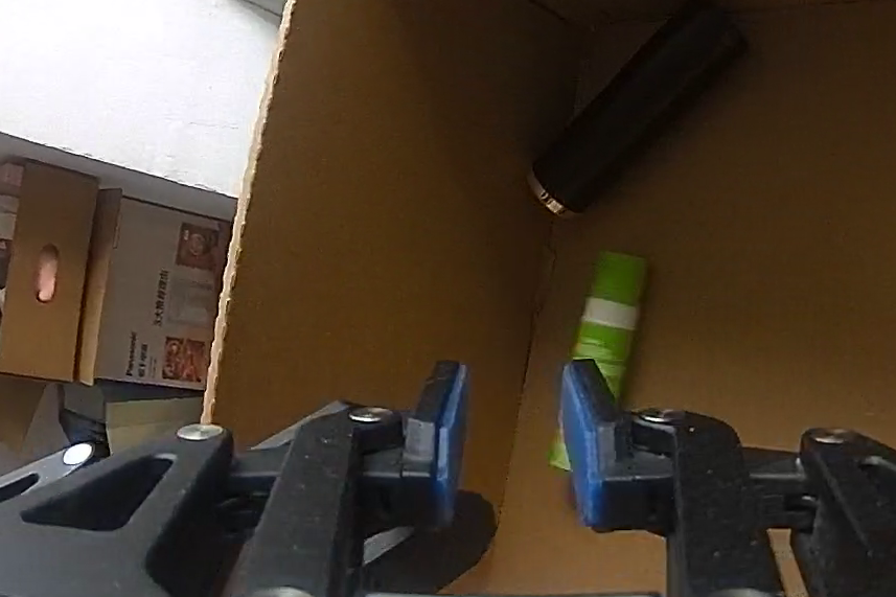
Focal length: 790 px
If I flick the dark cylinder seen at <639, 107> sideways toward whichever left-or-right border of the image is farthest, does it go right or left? left
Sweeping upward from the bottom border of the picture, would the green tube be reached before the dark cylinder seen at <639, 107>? yes
